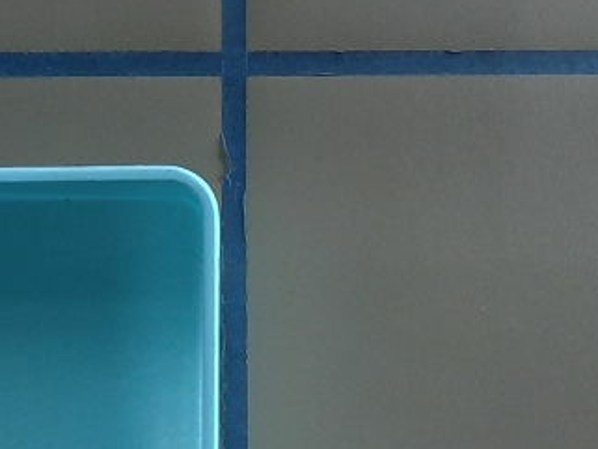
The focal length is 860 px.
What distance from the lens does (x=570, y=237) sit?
0.358m

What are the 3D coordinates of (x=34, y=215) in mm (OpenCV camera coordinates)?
(-106, -4, 344)

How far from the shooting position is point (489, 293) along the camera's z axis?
0.358m

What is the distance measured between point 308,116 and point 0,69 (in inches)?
4.94

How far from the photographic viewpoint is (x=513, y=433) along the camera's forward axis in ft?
1.183

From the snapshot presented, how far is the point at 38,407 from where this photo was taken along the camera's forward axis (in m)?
0.347

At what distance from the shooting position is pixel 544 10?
354 millimetres

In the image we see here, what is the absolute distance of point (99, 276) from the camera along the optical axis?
1.137 feet

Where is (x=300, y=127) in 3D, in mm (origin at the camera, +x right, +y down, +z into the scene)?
(1, -40, 351)

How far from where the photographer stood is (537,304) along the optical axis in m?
0.359

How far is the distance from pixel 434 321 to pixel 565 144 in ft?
0.299

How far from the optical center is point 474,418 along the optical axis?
35.9cm

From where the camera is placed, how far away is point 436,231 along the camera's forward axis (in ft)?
1.167

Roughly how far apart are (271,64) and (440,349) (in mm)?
136

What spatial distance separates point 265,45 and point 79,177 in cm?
9.2

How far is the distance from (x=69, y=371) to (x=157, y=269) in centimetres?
5.3

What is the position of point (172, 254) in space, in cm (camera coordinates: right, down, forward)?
(-5.1, 1.2, 34.8)

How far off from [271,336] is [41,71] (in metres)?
0.142
